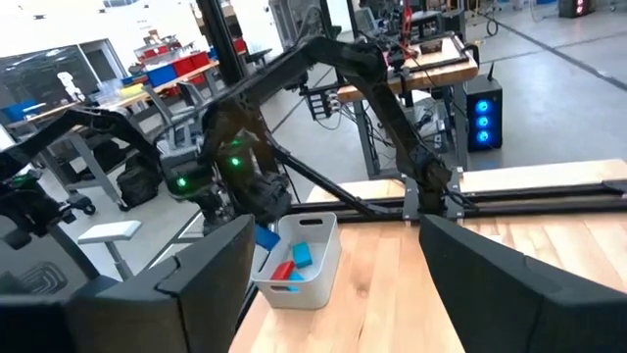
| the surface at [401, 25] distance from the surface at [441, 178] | 189 cm |
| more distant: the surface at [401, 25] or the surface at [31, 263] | the surface at [401, 25] |
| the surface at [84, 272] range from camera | 137 cm |
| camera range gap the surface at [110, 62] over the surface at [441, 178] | 429 cm |
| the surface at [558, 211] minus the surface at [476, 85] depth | -178 cm |
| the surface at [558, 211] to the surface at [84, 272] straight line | 169 cm |
